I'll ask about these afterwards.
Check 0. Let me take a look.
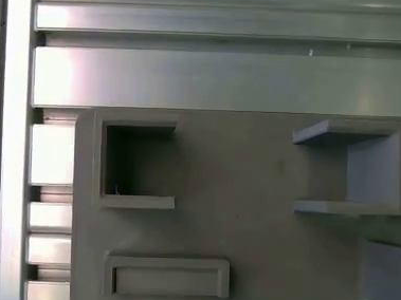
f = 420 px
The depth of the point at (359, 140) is 20.1 cm.
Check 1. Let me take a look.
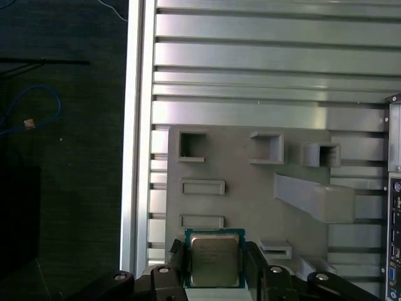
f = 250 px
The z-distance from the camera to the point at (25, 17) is 120.7 cm.
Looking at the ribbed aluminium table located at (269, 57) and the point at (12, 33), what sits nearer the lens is the ribbed aluminium table located at (269, 57).
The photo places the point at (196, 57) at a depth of 33.7 cm.
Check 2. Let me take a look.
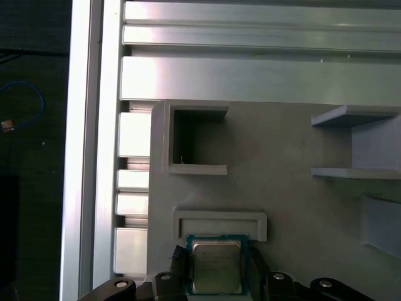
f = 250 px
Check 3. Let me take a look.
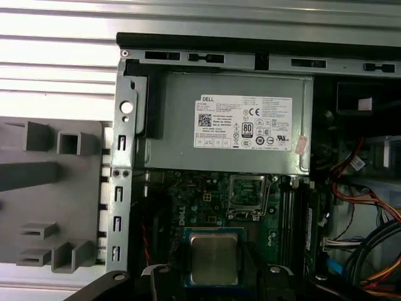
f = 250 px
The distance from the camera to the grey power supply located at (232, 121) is 19.8 cm.
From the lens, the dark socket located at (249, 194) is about 33.9 cm away.
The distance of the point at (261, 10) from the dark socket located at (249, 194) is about 26.7 cm.
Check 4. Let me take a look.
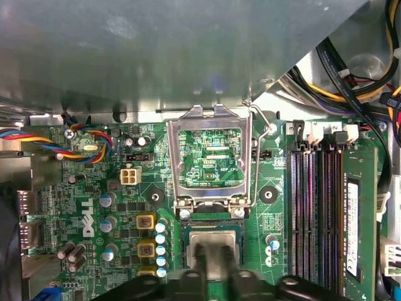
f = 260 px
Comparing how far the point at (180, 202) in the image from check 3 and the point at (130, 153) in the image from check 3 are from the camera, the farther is the point at (180, 202) in the image from check 3.
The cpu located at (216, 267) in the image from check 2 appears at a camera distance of 13.9 cm.
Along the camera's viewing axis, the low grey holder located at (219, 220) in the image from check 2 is 15.5 cm out.
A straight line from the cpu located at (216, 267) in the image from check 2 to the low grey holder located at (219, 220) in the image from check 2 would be 2.7 cm long.
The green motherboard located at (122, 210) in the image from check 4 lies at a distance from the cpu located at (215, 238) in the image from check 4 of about 6.5 cm.
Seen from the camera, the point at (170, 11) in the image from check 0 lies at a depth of 22.1 cm.
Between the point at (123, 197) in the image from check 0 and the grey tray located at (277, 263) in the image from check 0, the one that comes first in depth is the point at (123, 197) in the image from check 0.
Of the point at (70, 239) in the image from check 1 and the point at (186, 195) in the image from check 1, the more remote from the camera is the point at (70, 239) in the image from check 1.
